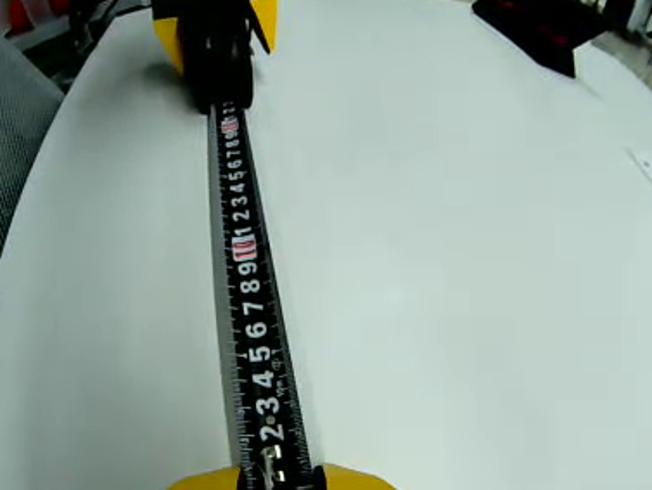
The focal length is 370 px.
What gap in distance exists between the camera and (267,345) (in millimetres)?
137

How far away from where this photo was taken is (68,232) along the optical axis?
0.166 metres

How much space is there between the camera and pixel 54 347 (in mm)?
129

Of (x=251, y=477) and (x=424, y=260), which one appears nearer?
(x=251, y=477)

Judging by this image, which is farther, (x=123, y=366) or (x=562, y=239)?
(x=562, y=239)

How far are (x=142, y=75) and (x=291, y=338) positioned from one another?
0.873ft

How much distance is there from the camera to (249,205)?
180mm

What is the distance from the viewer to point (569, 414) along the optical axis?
0.135m

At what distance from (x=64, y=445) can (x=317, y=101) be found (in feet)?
0.827

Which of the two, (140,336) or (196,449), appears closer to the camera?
(196,449)

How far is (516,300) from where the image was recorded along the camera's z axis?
6.60 inches

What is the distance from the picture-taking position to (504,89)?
301 mm

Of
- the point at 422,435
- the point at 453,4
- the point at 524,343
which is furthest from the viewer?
the point at 453,4

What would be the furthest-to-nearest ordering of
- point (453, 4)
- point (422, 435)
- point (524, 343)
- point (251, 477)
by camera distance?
1. point (453, 4)
2. point (524, 343)
3. point (422, 435)
4. point (251, 477)

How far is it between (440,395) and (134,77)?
32.5 cm

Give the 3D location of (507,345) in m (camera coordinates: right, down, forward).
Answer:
(0.087, 0.044, 0.153)

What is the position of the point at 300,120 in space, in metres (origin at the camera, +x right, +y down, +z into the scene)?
(-0.015, -0.082, 0.231)

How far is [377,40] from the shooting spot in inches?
12.86

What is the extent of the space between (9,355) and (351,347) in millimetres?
164

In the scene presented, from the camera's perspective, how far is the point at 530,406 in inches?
5.38

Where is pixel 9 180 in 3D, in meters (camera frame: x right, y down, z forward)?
(-0.240, -0.059, 0.203)

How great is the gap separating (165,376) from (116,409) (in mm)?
25

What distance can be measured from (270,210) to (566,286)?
17.1cm
